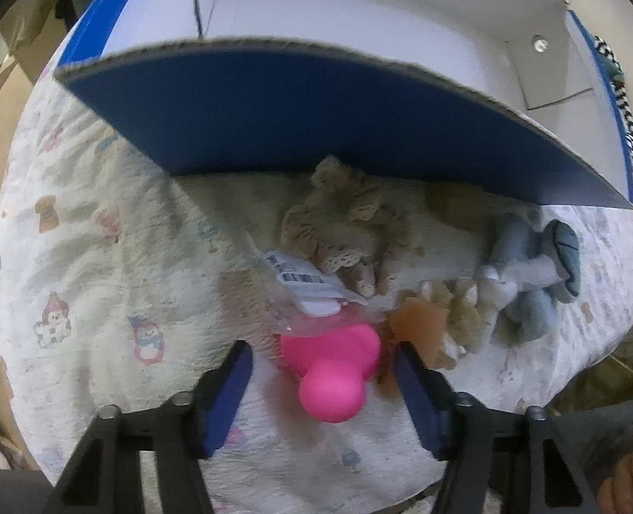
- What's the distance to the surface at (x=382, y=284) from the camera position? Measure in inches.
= 6
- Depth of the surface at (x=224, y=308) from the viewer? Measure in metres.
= 0.13
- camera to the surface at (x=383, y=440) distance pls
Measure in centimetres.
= 13
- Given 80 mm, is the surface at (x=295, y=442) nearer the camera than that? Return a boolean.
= false
